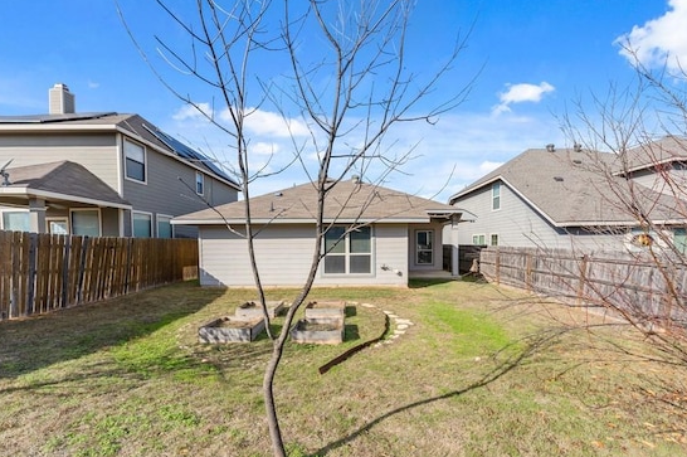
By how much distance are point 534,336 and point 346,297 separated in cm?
512

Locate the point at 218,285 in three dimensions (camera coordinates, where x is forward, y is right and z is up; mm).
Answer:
(11850, -4310, -1968)

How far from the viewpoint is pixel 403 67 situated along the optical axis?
102 inches

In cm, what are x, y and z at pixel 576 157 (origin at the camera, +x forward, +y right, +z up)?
(1916, 1314, 394)

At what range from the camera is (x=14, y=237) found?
268 inches

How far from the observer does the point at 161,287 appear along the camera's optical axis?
467 inches

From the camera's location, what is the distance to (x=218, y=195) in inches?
815

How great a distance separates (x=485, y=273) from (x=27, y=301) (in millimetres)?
14172

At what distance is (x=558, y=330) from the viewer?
609 centimetres

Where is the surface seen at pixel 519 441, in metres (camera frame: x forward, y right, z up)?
(2.82, 1.49, -1.80)

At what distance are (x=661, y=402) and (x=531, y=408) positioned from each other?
4.79 feet

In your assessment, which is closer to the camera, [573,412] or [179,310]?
[573,412]

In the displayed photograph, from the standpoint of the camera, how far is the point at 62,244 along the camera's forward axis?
25.8ft

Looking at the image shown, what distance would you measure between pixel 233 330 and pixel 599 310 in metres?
7.96

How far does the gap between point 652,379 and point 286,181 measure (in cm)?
496

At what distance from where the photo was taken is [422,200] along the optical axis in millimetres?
13610

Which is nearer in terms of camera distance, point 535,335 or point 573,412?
point 573,412

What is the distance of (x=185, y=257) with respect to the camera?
14397 millimetres

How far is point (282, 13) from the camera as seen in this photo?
254 cm

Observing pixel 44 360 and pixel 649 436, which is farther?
pixel 44 360

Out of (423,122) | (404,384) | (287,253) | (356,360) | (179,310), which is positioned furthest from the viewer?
(287,253)

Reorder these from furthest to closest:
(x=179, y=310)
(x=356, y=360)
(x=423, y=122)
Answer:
1. (x=179, y=310)
2. (x=356, y=360)
3. (x=423, y=122)

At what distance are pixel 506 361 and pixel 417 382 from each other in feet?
4.96
